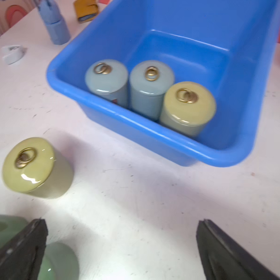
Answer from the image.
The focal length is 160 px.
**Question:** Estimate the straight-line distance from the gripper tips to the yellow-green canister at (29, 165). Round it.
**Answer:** The gap from the gripper tips to the yellow-green canister at (29, 165) is around 7 inches.

